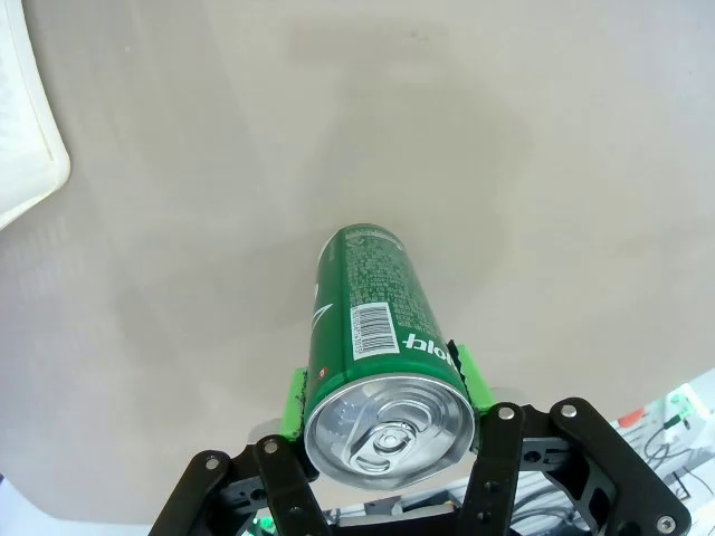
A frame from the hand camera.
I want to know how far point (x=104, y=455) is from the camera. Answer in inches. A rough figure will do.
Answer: 12 in
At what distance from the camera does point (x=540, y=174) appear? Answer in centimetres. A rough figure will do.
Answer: 22 cm
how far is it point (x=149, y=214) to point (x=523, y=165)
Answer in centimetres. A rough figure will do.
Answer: 22 cm
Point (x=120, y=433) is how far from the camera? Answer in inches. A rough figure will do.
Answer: 11 in
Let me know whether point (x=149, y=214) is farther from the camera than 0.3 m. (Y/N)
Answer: N
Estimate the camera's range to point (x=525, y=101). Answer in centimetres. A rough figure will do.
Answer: 20 cm
